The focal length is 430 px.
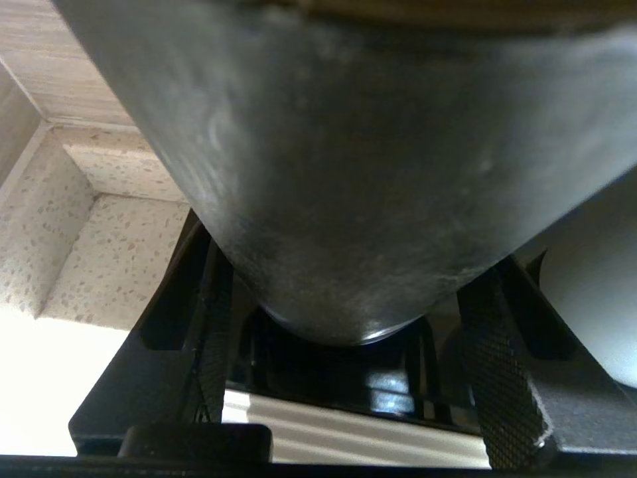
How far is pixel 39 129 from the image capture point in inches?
8.53

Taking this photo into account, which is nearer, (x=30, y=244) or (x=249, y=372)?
(x=249, y=372)

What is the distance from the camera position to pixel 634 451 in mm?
66

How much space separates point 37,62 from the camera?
18.7cm

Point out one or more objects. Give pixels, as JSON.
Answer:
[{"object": "black cup", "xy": [348, 165]}]

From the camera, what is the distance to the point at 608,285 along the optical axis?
0.373ft

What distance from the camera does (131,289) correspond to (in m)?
0.22

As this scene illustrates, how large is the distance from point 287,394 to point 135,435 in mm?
70

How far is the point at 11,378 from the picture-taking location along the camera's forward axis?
0.20m

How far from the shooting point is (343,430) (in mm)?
122

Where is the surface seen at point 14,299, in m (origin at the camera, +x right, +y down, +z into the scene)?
(-0.144, 0.029, 0.197)

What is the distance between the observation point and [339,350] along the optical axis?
0.13m

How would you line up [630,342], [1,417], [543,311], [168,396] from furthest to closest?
[1,417] > [630,342] > [543,311] > [168,396]

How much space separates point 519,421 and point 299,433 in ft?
0.21

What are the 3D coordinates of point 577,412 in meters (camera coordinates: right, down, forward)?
(0.043, 0.029, 0.071)

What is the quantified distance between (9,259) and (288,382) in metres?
0.15

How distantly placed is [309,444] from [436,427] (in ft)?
0.12

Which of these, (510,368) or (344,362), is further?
(344,362)
